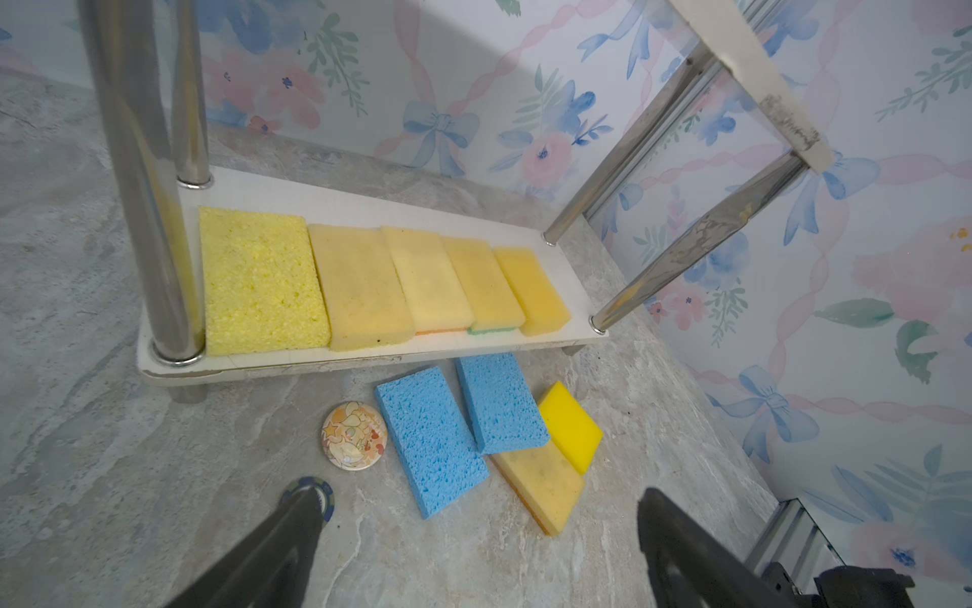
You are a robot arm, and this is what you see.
Prompt: To nest the blue sponge seen at <433, 440> onto the pale yellow sponge seen at <265, 302>, which horizontal direction must the blue sponge seen at <433, 440> move as the camera sees it: right or left?
A: right
B: left
Response: B

Prompt: Does nudging the pale yellow sponge seen at <265, 302> toward the right edge of the picture mean closing in on the bright yellow sponge seen at <575, 433> sideways?
A: yes
B: no
Response: A

Prompt: A rope from the camera is just long enough to reach the pale yellow sponge seen at <265, 302>. Would it reach the bright yellow sponge seen at <575, 433> too?
A: no
B: yes
Response: A

